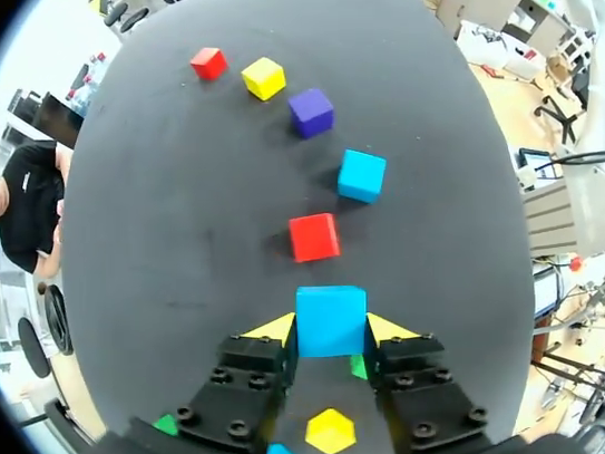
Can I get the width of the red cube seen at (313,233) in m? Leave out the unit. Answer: 0.032
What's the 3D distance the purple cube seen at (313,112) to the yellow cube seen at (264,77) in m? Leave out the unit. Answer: 0.069
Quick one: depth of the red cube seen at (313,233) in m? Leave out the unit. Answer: 0.165
